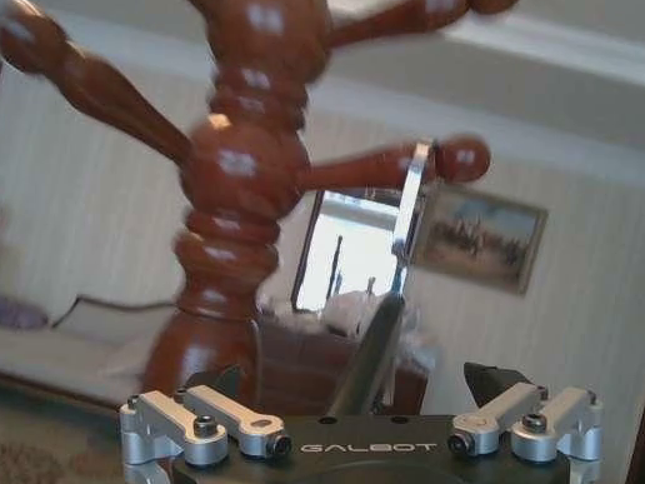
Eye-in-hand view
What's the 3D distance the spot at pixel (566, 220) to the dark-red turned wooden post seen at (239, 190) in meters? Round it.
3.5
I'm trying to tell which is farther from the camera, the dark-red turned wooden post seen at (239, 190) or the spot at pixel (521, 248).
spot at pixel (521, 248)
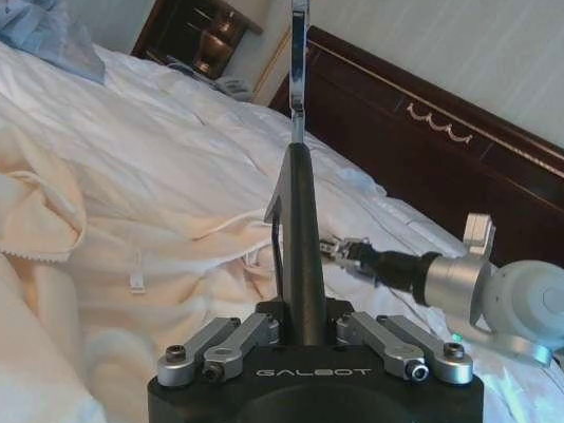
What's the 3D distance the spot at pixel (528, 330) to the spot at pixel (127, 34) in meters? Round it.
3.8
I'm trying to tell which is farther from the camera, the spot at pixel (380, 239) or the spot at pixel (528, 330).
spot at pixel (380, 239)
